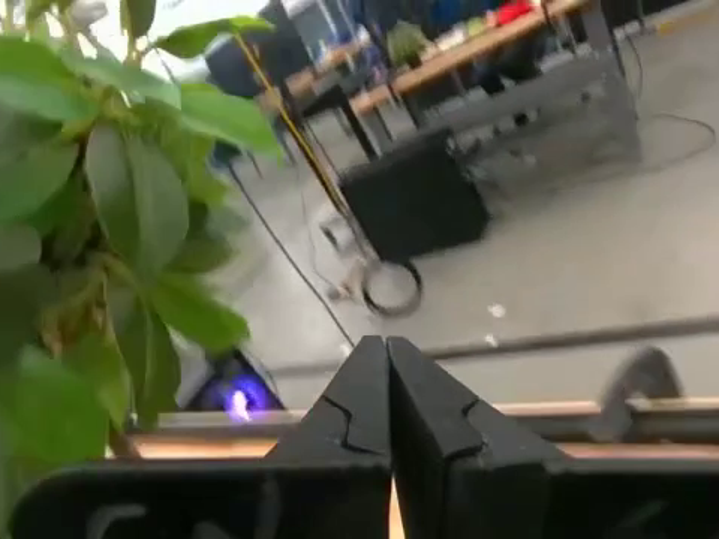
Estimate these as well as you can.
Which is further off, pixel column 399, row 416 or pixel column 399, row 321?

pixel column 399, row 321

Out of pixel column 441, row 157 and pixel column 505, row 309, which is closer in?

pixel column 505, row 309

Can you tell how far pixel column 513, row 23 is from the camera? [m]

~2.23 m

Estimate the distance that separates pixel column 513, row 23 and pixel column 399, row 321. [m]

~1.49 m

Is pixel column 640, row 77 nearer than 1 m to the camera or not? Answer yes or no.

no

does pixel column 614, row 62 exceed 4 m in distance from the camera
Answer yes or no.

no

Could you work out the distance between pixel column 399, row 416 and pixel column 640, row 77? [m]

~3.96 m

